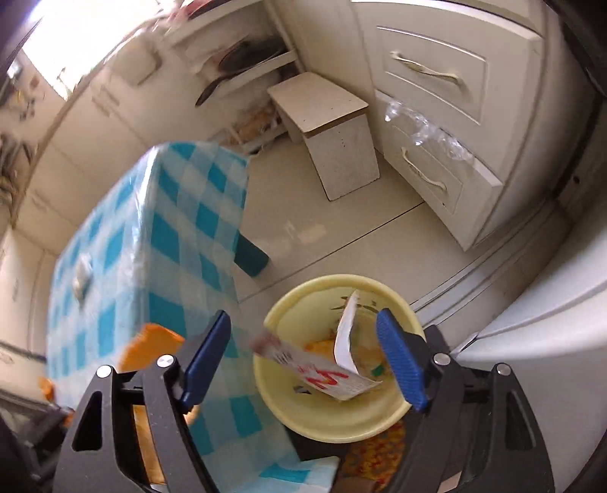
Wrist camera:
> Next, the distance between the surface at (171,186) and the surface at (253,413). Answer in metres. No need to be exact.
About 0.36 metres apart.
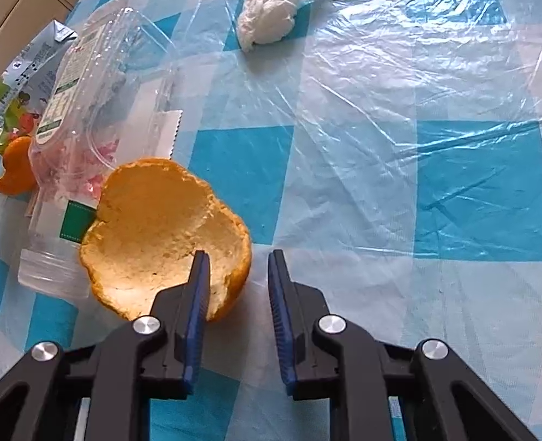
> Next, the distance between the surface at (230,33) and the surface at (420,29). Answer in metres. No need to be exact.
About 0.12 metres apart.
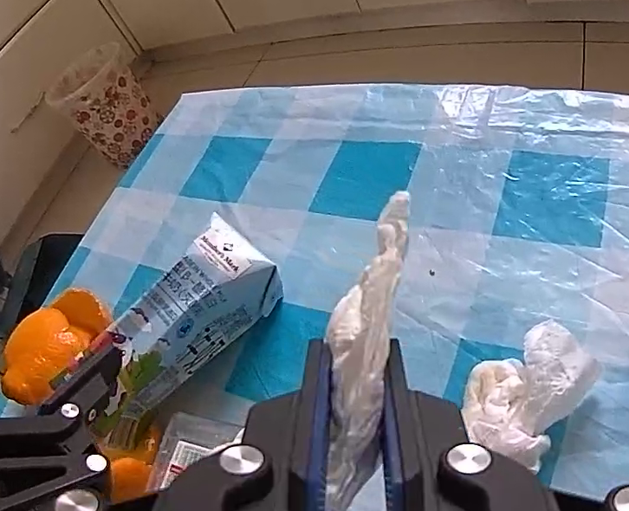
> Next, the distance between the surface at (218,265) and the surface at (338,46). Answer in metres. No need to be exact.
About 1.08 metres apart.
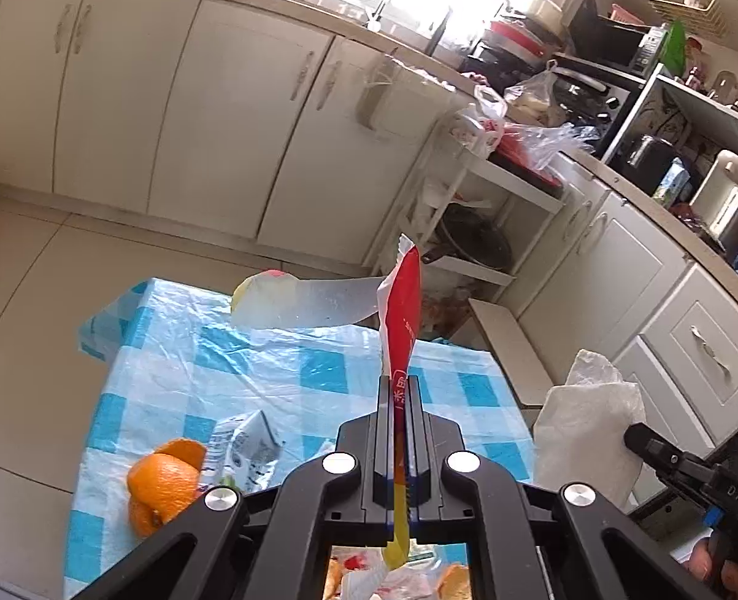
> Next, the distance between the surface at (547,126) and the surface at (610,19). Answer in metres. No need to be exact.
About 0.71 metres apart.
